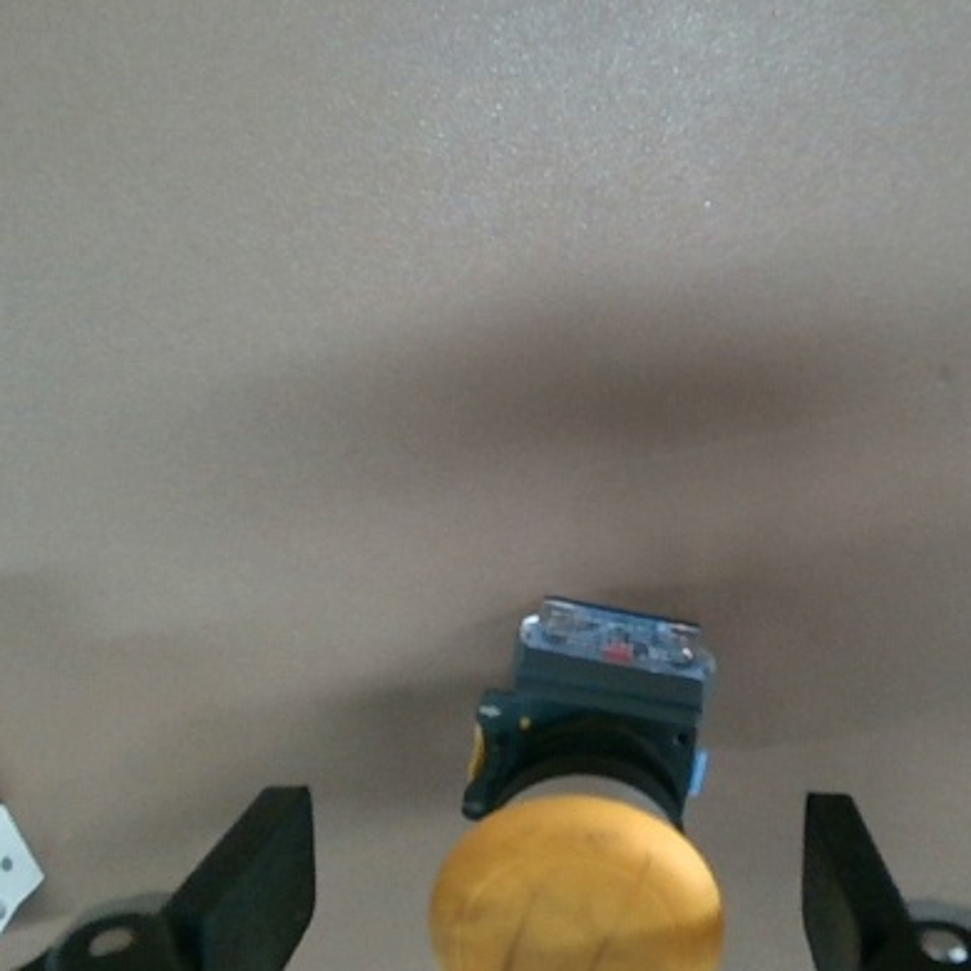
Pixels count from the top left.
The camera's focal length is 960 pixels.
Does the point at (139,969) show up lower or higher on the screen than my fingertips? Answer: lower
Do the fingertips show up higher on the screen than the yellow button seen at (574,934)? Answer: yes
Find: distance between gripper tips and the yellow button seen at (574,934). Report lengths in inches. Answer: 1.7 in
